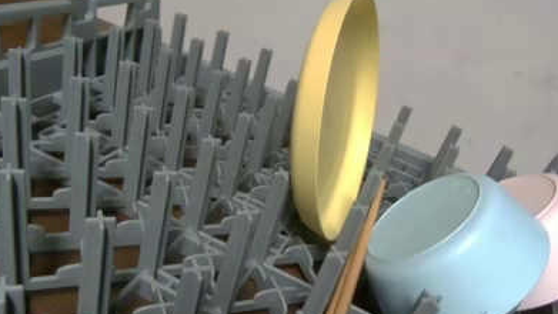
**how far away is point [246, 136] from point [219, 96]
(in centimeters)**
About 11.2 centimeters apart.

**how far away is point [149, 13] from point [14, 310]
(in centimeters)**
About 43.9 centimeters apart.

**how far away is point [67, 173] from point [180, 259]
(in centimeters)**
About 11.6 centimeters apart.

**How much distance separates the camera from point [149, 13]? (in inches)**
The camera is 21.8 inches from point [149, 13].

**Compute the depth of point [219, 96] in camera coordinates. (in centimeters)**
Roughly 45.5 centimeters.

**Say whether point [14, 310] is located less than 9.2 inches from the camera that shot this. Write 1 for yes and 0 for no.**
1

